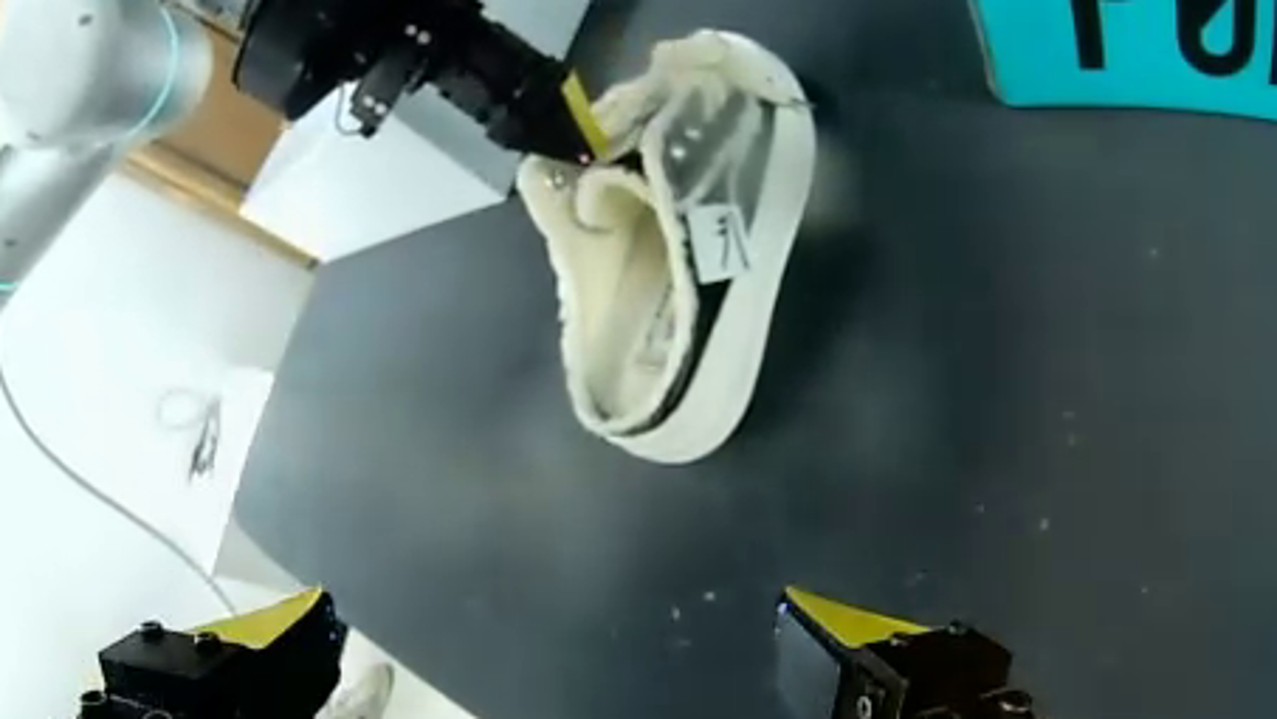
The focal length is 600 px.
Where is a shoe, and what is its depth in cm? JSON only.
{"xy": [672, 232], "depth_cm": 23.2}
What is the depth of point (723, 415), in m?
0.249
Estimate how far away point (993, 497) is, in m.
0.178
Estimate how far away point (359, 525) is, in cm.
45.1
